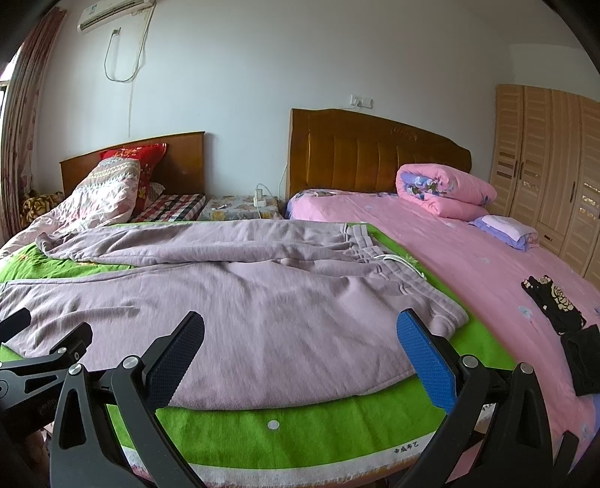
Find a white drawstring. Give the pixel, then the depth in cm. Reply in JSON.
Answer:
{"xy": [398, 259], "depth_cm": 42.2}

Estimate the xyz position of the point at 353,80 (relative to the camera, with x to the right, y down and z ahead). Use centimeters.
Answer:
(40.4, -130.3, 141.2)

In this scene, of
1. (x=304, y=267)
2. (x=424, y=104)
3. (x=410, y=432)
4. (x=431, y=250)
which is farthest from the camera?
(x=424, y=104)

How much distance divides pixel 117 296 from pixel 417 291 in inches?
20.09

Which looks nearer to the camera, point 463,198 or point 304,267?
point 304,267

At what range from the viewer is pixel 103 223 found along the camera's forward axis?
817 mm

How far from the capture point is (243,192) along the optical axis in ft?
5.50

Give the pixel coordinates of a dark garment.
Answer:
(558, 307)

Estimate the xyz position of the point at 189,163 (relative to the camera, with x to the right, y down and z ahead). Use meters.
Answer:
(-0.810, -0.624, 1.467)

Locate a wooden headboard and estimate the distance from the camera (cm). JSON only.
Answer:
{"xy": [375, 154], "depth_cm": 155.6}

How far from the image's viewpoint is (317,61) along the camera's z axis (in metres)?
1.31

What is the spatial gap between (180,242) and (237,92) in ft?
4.59

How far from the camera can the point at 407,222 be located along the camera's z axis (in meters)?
1.04

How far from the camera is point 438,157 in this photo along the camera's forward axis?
5.431 feet

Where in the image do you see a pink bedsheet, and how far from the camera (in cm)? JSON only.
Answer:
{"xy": [468, 262], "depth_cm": 68.2}

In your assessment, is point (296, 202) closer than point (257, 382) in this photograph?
No

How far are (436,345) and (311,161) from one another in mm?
1573

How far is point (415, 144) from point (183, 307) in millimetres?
1954

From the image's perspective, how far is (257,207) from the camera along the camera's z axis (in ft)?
4.63

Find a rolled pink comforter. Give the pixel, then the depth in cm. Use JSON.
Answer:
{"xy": [443, 191], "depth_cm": 116.8}

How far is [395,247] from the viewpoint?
21.80 inches

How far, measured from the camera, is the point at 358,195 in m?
1.50
